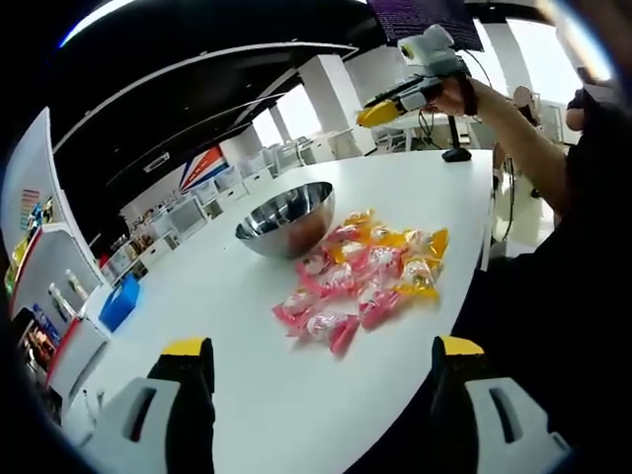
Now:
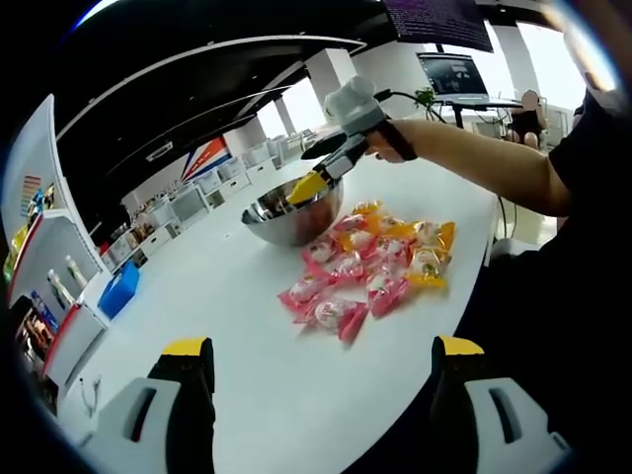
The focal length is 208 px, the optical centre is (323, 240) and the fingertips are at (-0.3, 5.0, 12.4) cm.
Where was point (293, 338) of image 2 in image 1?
[287, 351]
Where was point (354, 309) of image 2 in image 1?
[345, 322]
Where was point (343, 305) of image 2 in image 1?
[334, 318]
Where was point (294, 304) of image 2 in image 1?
[288, 318]
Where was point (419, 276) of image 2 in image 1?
[409, 287]
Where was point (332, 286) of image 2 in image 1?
[324, 299]
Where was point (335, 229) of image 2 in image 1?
[327, 241]
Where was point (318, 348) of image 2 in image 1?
[311, 360]
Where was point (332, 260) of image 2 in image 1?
[324, 272]
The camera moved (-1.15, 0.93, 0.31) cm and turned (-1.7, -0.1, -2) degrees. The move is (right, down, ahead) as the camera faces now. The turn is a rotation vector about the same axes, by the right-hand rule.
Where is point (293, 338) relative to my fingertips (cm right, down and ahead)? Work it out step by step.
Match in image 1: (287, 351)
Lens distortion: too large to triangulate
Estimated depth: about 21.9 cm
Right of the camera: about -3.4 cm
Down from the camera: about 11.3 cm
From the fingertips = (right, down, depth) - fingertips = (-3.4, 11.3, 21.9) - (-0.3, 5.0, 12.4) = (-3.1, 6.3, 9.5) cm
Would closing now pinch that exact spot? no
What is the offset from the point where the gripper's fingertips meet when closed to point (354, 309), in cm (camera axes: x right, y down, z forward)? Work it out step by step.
Match in image 1: (345, 322)
Lens distortion: small
With the camera's turn undone = (345, 322) rotated by (1.7, 0.1, 2) degrees = (342, 316)
Parallax in x = 342 - 354 = -12 px
Pixels from centre = 342 - 323 = 19 px
Depth = (focal length * move right - pixels from centre * move ahead) / parallax = (208 * (-1.15) - 19 * 0.31) / (-12) = (-239.2 - 5.89) / (-12) = -245.09 / (-12) = 20.4 cm
Right of the camera: about 3.1 cm
Down from the camera: about 7.1 cm
From the fingertips = (right, down, depth) - fingertips = (3.1, 7.1, 20.4) - (-0.3, 5.0, 12.4) = (3.4, 2.1, 8.0) cm
Would closing now pinch that exact spot? no
